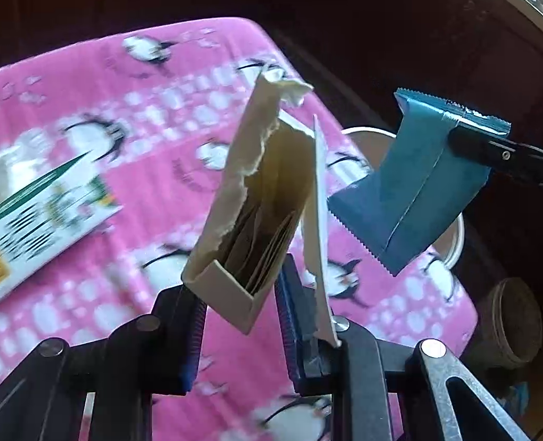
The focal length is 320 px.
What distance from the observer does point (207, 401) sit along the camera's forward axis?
0.18 metres

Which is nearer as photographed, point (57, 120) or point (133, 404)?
point (133, 404)

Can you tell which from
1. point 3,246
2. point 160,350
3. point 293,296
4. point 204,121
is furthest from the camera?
point 204,121

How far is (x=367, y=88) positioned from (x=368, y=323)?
1185mm

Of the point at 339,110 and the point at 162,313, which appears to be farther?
the point at 339,110

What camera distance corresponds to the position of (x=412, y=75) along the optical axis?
101.2 centimetres

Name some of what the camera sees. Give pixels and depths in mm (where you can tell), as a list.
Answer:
- table [107, 423]: 48 mm
- torn white box [255, 211]

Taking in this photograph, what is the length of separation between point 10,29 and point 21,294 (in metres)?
1.06

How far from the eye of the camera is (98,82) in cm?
24.7

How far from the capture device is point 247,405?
19.1 cm

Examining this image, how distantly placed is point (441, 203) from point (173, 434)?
8.56 inches

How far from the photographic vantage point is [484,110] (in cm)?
85.4

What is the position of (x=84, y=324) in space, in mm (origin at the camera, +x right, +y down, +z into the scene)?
(-123, 74, 182)

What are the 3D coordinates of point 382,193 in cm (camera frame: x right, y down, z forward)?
(6.8, -1.5, 19.0)

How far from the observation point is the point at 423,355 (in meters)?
0.07

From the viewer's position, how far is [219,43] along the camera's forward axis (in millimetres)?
315

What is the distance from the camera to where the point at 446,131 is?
16.5 cm

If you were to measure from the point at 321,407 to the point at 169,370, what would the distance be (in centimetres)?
17.5
